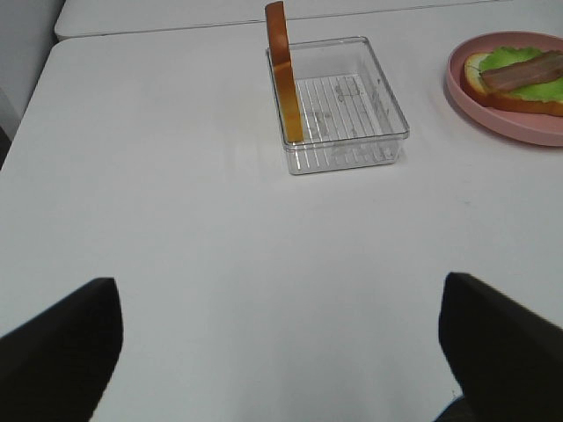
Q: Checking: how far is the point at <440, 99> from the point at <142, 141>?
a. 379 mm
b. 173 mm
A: a. 379 mm
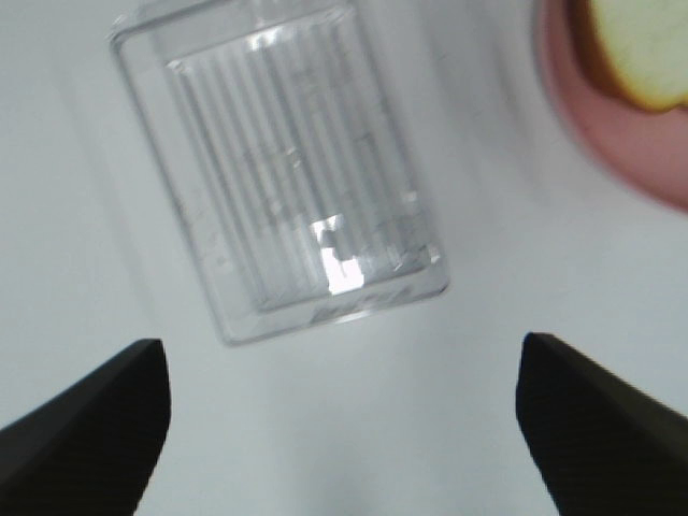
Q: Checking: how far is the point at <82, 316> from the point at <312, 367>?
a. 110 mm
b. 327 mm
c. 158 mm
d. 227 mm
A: c. 158 mm
